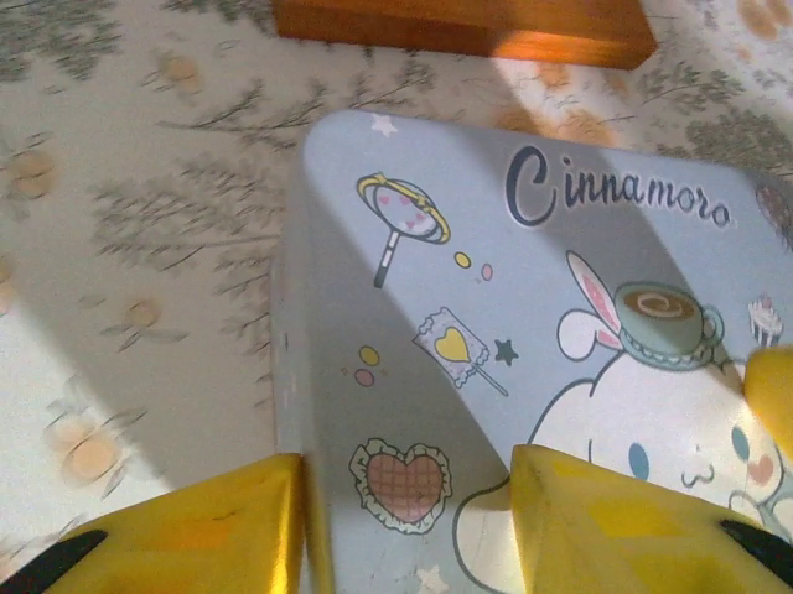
**Question:** Would going 8cm forward leave the gripper's fingertips short of the orange-brown wooden block seen at (459,25)? (yes/no)
**Answer:** yes

**Question:** Relative to the camera, is the pale blue rectangular cartoon-printed tin seen at (496,309) closer or farther than the orange-brown wooden block seen at (459,25)?
**Answer:** closer

**Question:** Direction in the image for moving the orange-brown wooden block seen at (459,25) to the pale blue rectangular cartoon-printed tin seen at (496,309)? Answer up or down.
**Answer:** down

**Question:** which way sideways does the orange-brown wooden block seen at (459,25) need to go in the picture to line up with the gripper?
**Answer:** left

**Question:** Which sideways direction should the gripper take to line up with the pale blue rectangular cartoon-printed tin seen at (496,309)?
**Answer:** right

